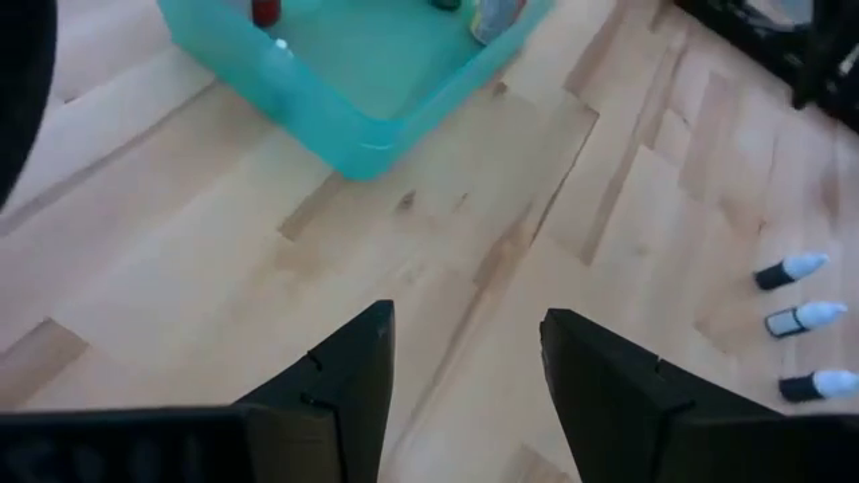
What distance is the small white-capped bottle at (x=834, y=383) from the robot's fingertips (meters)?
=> 0.313m
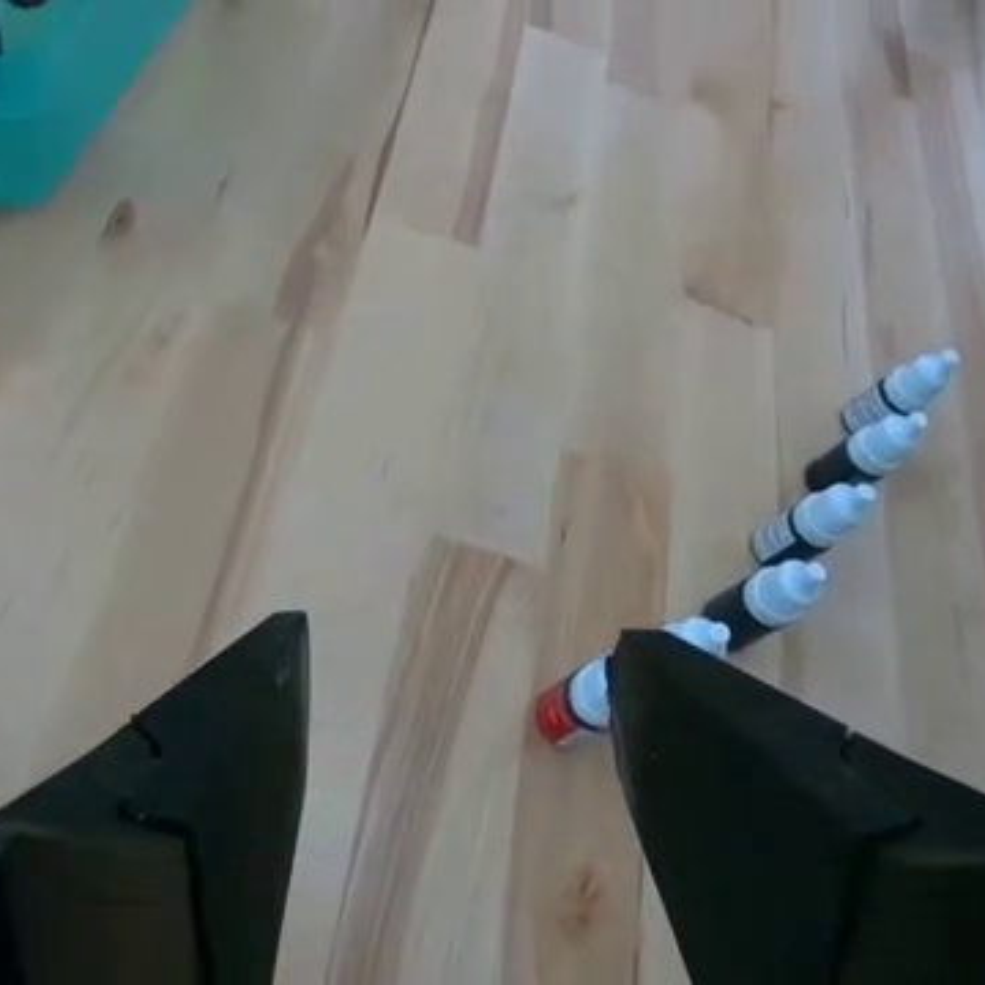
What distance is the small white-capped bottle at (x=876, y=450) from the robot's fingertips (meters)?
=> 0.257m
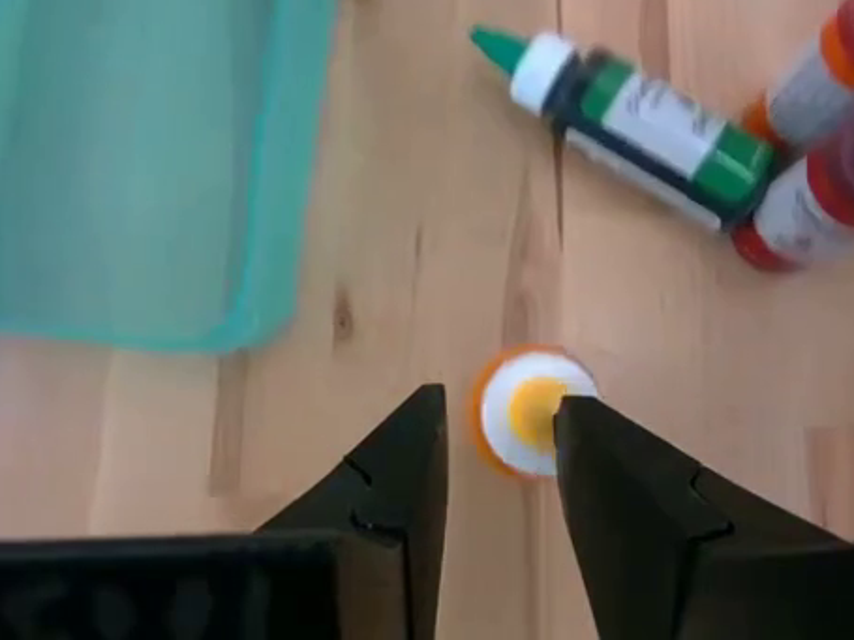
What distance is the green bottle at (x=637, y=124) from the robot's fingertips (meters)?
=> 0.138m
